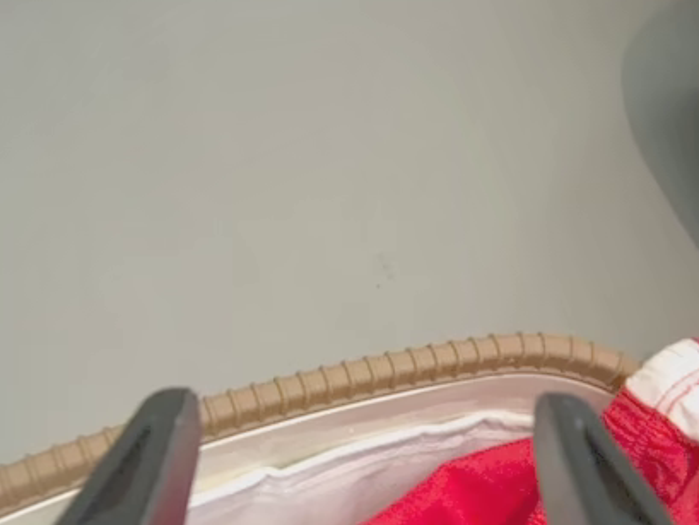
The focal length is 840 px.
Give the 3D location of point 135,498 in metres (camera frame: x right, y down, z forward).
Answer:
(-0.022, 0.024, 0.083)

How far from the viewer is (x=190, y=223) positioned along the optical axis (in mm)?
412

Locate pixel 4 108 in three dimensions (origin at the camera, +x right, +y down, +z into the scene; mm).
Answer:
(-171, -76, 425)

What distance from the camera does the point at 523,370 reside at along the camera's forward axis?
0.795 feet

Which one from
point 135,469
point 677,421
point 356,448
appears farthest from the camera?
point 356,448

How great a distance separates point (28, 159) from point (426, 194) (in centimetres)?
20.1

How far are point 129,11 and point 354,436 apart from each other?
32.1 cm

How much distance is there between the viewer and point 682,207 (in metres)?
0.484

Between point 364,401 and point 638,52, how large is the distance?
1.291 ft

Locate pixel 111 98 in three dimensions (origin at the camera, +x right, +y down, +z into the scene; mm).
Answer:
(-121, -84, 442)

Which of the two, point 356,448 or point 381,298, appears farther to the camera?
point 381,298

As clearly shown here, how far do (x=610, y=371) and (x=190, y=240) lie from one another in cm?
23.1

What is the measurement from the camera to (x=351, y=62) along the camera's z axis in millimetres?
487

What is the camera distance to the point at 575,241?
45.5 centimetres

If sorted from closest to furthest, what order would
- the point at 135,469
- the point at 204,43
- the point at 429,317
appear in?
the point at 135,469
the point at 429,317
the point at 204,43

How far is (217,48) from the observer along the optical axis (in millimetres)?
473

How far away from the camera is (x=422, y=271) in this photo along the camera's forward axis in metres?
0.425

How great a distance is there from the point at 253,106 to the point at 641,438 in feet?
1.012

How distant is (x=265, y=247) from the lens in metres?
0.414

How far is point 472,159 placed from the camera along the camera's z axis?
46.9 cm

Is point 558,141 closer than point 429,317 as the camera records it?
No

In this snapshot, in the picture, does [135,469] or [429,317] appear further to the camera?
[429,317]

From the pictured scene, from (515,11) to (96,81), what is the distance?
257mm
